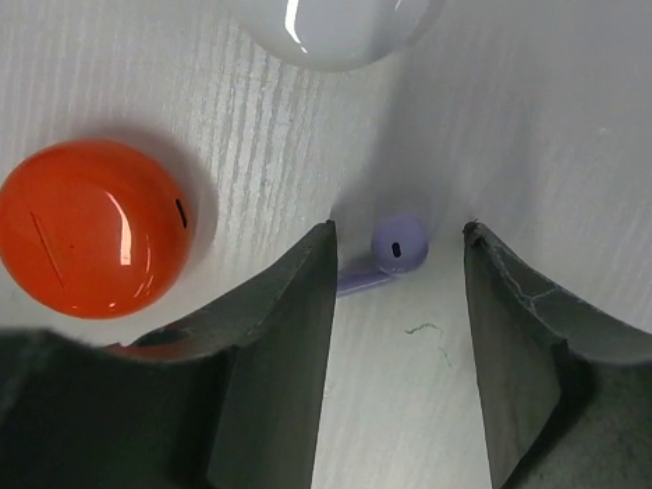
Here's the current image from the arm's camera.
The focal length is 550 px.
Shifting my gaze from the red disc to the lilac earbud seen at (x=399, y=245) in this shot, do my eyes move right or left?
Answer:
Right
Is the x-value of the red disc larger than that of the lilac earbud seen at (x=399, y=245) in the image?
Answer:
No
